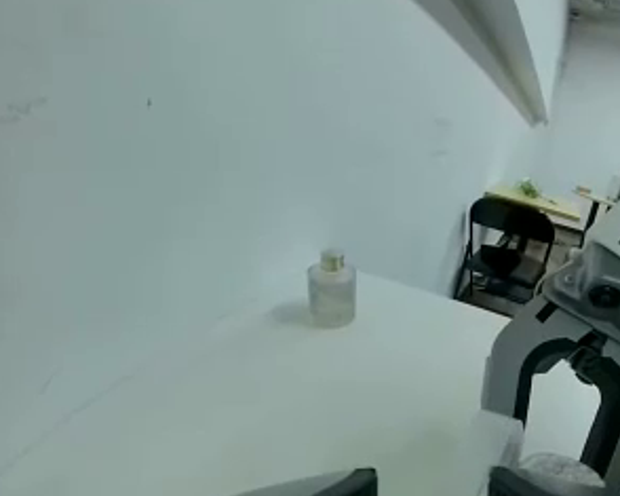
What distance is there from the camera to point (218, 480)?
24.5 centimetres

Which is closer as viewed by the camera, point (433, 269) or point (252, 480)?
point (252, 480)

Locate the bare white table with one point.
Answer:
(127, 402)

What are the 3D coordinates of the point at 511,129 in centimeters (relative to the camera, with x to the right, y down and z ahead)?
(130.9, -88.9, 189.7)

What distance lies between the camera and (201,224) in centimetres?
42.5

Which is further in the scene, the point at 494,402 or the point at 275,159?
the point at 275,159

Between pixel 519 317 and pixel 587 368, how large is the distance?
2.16 inches

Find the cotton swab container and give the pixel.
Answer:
(557, 473)

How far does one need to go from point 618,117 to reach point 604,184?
0.835m

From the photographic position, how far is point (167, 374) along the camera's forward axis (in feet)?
1.223

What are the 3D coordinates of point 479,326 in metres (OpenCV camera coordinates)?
(0.246, 0.112, 0.415)

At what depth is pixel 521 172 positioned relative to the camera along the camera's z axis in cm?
272.8

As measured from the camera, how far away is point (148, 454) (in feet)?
0.892

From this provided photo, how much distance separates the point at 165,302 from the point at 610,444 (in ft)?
1.472

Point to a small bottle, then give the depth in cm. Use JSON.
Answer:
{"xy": [334, 285], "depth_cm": 42.4}

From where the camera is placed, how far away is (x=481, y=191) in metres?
1.598

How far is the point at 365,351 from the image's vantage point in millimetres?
387

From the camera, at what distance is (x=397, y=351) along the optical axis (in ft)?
1.248

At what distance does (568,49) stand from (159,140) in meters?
4.568

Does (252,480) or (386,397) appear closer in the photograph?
(252,480)
